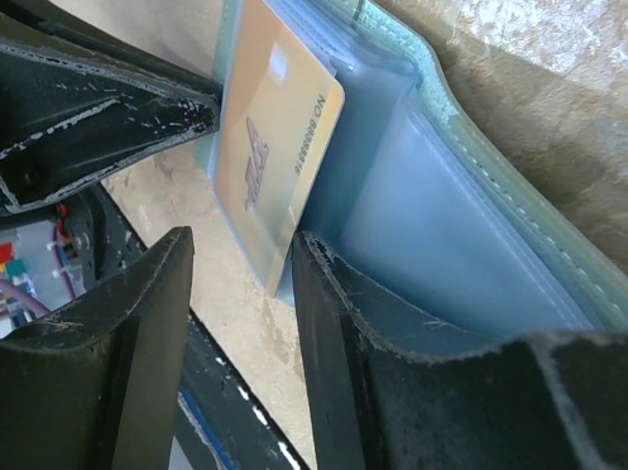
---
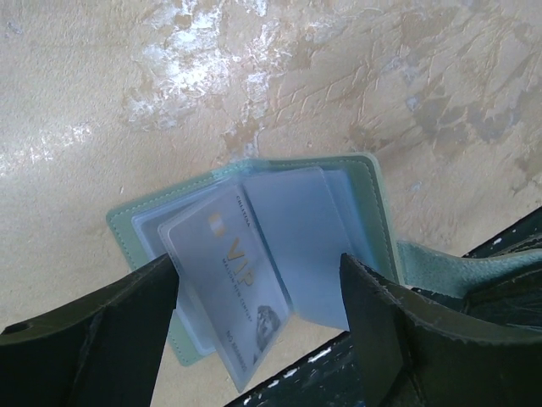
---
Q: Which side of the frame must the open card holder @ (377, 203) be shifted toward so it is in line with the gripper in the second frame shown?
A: left
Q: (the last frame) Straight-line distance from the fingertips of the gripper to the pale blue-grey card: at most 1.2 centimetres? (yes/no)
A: no
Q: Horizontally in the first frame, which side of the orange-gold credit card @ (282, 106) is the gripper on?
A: left
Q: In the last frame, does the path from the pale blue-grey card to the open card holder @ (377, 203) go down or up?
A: up
